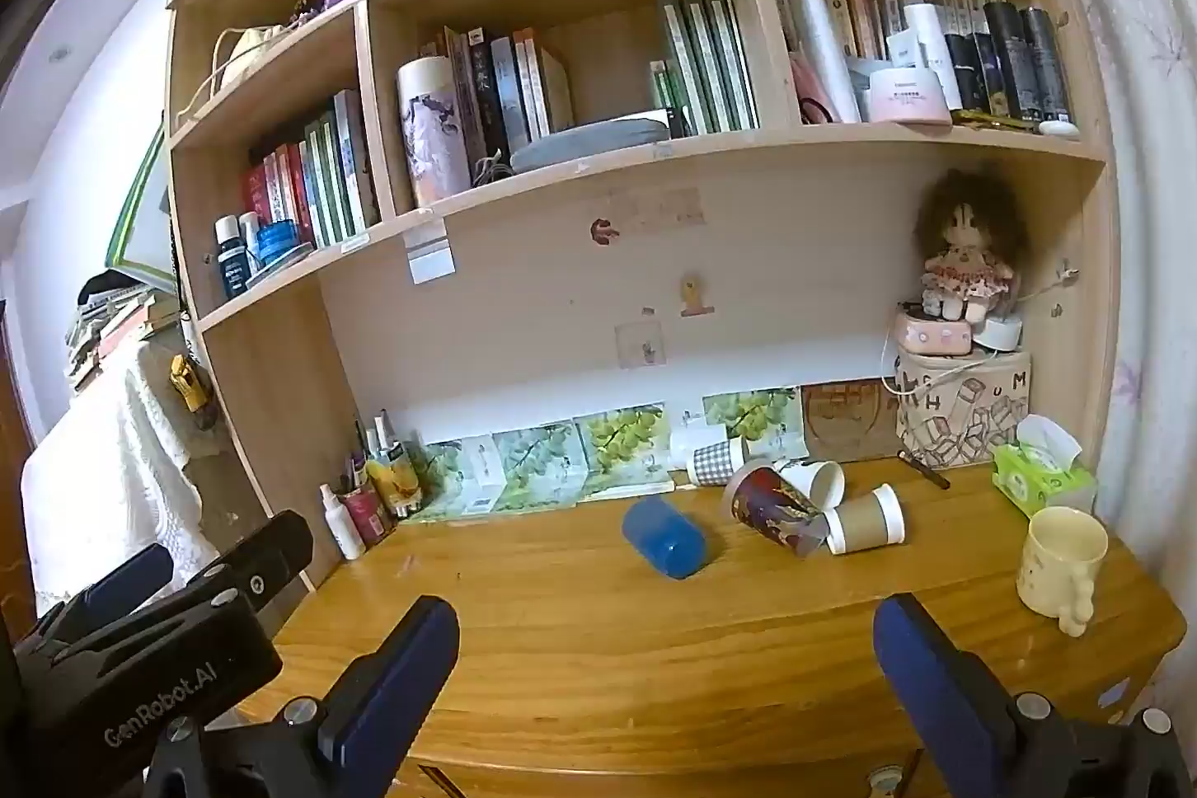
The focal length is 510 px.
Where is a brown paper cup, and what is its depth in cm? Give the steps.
Pixel: (762, 501)
Edges: (735, 474), (814, 550)
Size in the image = √((814 − 735)² + (550 − 474)²) = 110 px
Physical size ≈ 13.3 cm
Depth = focal length × physical size / size in the image = 510 × 13.3 / 110 = 61.7 cm
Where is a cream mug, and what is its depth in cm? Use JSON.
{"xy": [1064, 579], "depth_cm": 36.3}
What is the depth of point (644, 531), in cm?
61.2
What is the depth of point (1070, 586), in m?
0.359
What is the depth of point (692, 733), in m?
0.394
